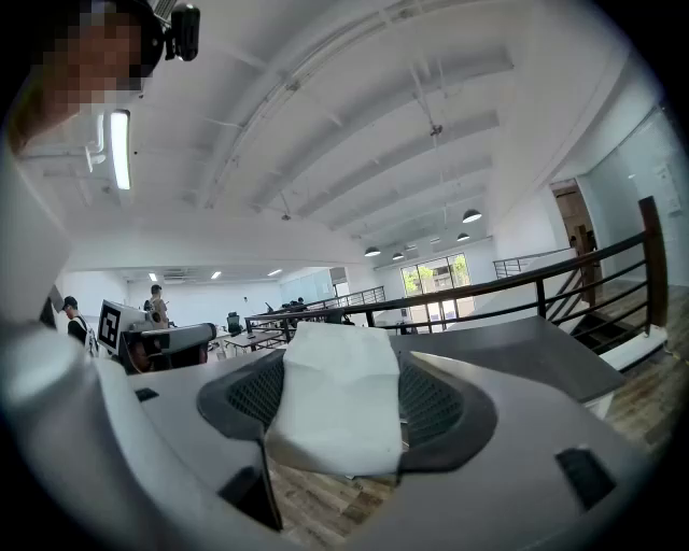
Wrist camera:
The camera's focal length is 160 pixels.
The range from the camera to the spot at (326, 124) is 2.13 m.
In camera coordinates, the spot at (347, 237) has a depth of 6.70 m.
The distance separating the spot at (271, 150) and the spot at (347, 237) is roughly 4.61 m.
The z-distance from the camera to the spot at (479, 254) is 6.11 m.
The spot at (271, 150) appears at a camera distance of 2.37 m.
Between the spot at (478, 263) and the spot at (249, 199), the one that comes first in depth is the spot at (249, 199).
distance from the spot at (457, 196) to the spot at (326, 124) is roughly 5.06 m
The spot at (457, 196) has a depth from the camera of 4.79 m.
